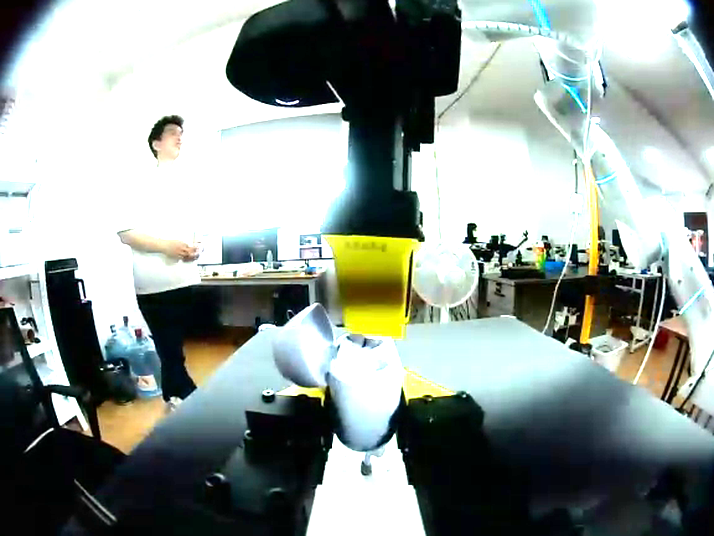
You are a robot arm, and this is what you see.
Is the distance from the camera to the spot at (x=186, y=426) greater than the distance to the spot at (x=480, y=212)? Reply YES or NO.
NO

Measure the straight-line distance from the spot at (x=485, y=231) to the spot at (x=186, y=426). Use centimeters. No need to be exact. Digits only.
302

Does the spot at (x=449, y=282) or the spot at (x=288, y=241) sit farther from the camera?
spot at (x=288, y=241)

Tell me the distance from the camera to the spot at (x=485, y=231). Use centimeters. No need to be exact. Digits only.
268

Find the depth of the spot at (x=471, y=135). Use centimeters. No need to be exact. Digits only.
259

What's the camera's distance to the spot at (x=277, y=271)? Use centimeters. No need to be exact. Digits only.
230

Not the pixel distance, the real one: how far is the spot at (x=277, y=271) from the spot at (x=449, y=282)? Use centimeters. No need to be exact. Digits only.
167

